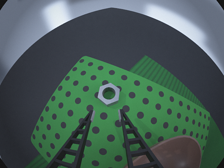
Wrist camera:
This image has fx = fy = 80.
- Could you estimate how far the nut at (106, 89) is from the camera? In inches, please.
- The camera is 6.6 in from the nut at (106, 89).
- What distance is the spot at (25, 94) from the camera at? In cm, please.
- Close to 109.9 cm.
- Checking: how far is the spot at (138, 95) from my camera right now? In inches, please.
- Close to 6.8 in.
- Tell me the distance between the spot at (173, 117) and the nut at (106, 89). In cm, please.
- 16.5 cm or so.
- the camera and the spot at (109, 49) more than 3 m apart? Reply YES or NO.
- NO
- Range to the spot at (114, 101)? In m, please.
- Maybe 0.147 m.
